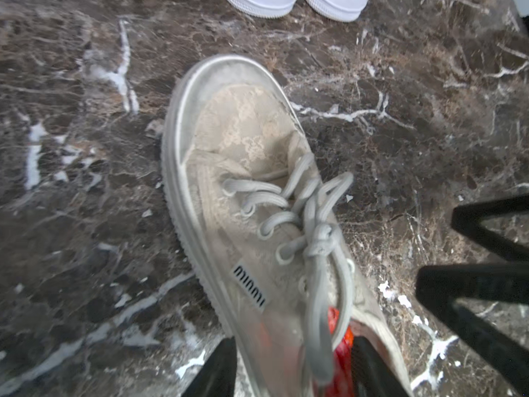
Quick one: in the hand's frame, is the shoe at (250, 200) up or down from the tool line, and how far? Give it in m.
Shift 0.037m up.

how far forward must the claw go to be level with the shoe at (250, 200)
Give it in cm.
About 4.7cm, forward only.

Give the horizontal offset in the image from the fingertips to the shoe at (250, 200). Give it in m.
From here, 0.019m left.

